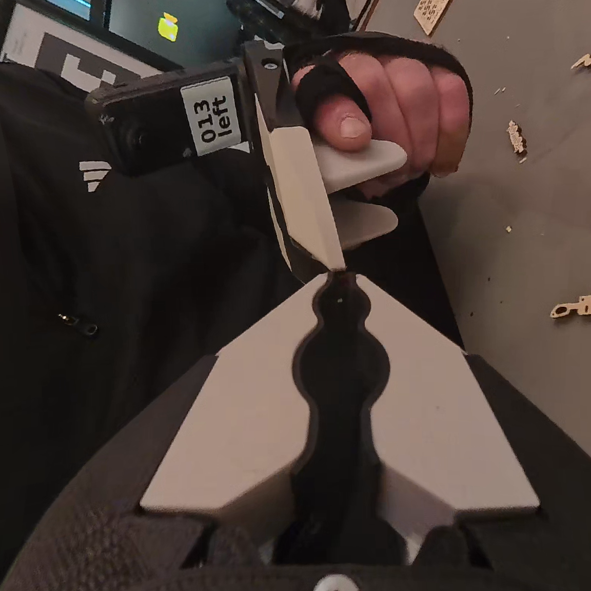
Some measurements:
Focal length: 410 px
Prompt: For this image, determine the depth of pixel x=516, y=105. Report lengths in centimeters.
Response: About 26.8 cm.

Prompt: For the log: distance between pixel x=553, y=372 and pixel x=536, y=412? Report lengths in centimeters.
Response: It's about 13.0 cm.

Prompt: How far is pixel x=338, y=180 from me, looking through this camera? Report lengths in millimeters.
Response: Its depth is about 168 mm.

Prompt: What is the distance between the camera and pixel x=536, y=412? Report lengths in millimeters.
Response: Somewhere near 75 mm.

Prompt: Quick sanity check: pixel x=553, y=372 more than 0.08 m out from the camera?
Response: yep

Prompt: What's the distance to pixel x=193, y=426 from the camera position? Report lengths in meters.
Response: Somewhere near 0.078 m.

